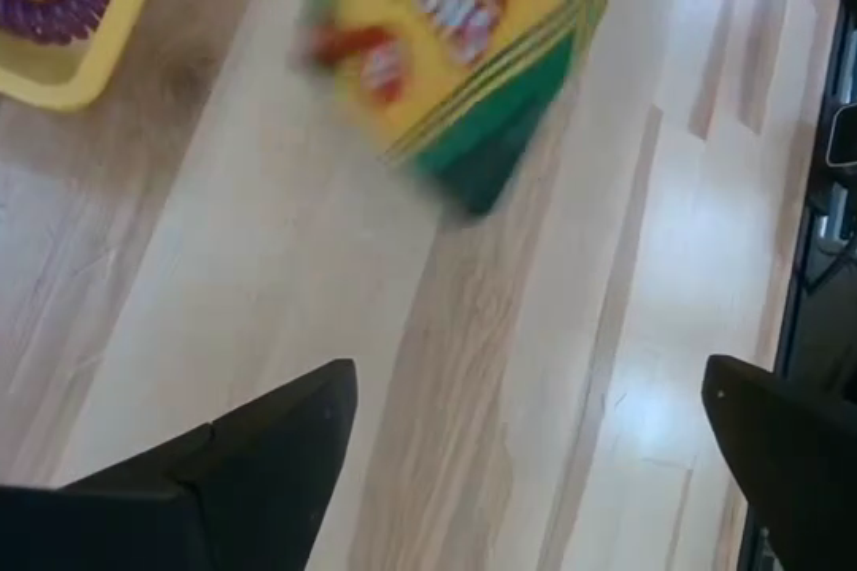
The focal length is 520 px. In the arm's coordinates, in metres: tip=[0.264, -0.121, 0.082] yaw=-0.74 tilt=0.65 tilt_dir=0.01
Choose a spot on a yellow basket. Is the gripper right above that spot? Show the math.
Yellow basket: pixel (51, 65)
Going straight down, the gripper lands at: (394, 358)
Error right in the picture ≈ -0.098 m
Error up in the picture ≈ 0.077 m
Picture right, in the arm's axes = (cos(yaw), sin(yaw)) = (cos(-0.74), sin(-0.74)) = (0.738, -0.674)
Picture up, in the arm's axes = (-sin(yaw), cos(yaw)) = (0.674, 0.738)
Move = error right * picture right + error up * picture up = -0.098 * (0.738, -0.674) + 0.077 * (0.674, 0.738) = (-0.020, 0.123) m
Target = tip + move = (0.264, -0.121) + (-0.020, 0.123) = (0.244, 0.002) m
Length of the move = sqrt((-0.020)^2 + 0.123^2) = 0.125 m
Lined up (within 0.02 m)? 0.125 >= 0.02, so no
